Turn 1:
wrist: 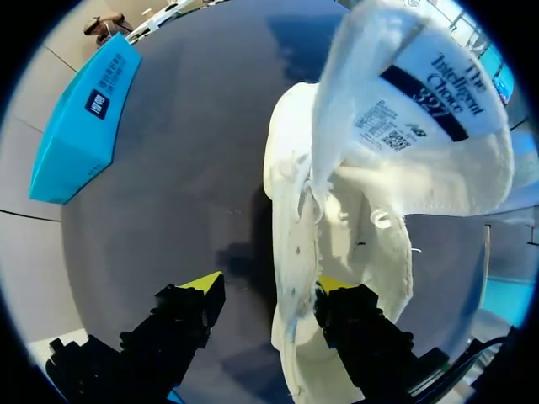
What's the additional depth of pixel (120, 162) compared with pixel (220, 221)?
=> about 3.1cm
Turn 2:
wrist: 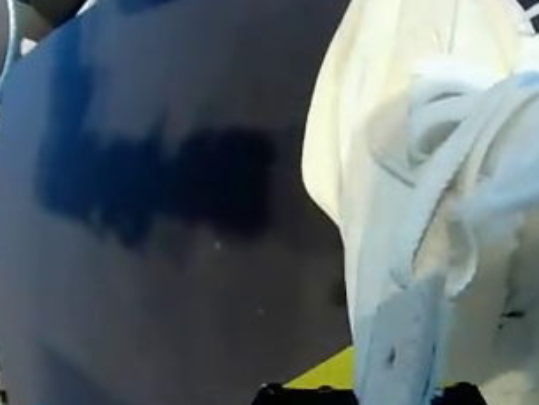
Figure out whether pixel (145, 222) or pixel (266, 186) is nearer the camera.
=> pixel (266, 186)
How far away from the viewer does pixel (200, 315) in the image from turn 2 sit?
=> about 30.2cm
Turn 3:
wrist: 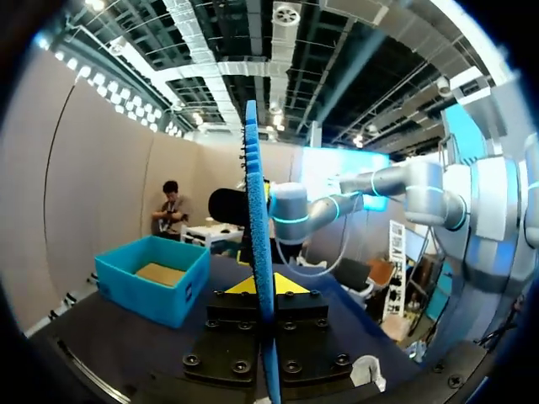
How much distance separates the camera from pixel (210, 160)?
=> about 253.2cm
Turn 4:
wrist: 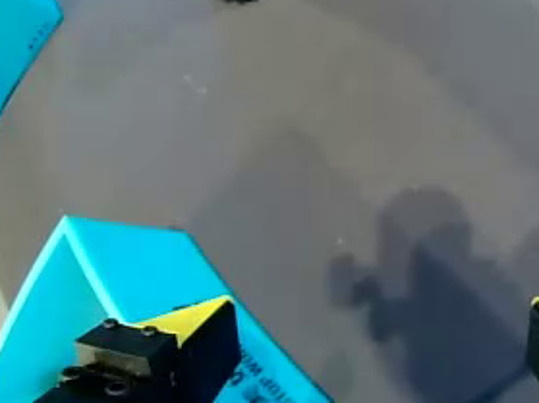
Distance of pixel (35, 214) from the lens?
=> about 48.7cm
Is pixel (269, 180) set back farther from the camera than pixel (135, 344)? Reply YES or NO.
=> YES
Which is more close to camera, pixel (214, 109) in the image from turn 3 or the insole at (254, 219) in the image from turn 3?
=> the insole at (254, 219) in the image from turn 3
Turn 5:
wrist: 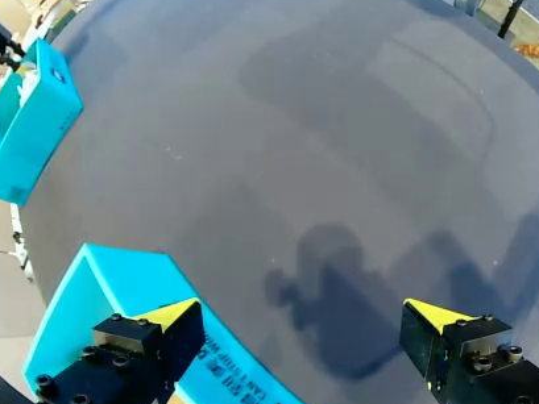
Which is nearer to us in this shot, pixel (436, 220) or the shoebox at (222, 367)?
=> the shoebox at (222, 367)
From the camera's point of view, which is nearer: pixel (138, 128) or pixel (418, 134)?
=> pixel (418, 134)
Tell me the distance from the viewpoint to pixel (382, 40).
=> about 35.2cm
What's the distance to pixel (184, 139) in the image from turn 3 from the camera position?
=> about 233.6cm
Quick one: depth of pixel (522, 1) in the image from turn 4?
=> about 27.8cm
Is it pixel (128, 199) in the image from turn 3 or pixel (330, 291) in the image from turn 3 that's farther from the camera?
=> pixel (128, 199) in the image from turn 3
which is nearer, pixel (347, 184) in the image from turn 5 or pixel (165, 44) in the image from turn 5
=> pixel (347, 184) in the image from turn 5
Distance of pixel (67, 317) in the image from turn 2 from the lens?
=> about 43.3cm
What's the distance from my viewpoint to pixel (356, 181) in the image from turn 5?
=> about 31.7cm
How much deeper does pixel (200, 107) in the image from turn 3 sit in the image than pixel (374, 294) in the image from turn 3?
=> about 383.5cm
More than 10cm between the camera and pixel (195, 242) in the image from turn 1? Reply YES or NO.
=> YES
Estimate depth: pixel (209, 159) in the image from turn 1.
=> about 19.5cm
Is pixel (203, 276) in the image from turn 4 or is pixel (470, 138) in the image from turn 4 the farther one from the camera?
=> pixel (203, 276) in the image from turn 4
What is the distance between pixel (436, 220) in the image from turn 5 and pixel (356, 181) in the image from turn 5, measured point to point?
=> about 10.9cm
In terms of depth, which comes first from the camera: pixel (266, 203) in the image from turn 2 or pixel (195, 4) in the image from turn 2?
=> pixel (266, 203) in the image from turn 2
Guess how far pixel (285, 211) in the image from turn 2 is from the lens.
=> about 26.3cm
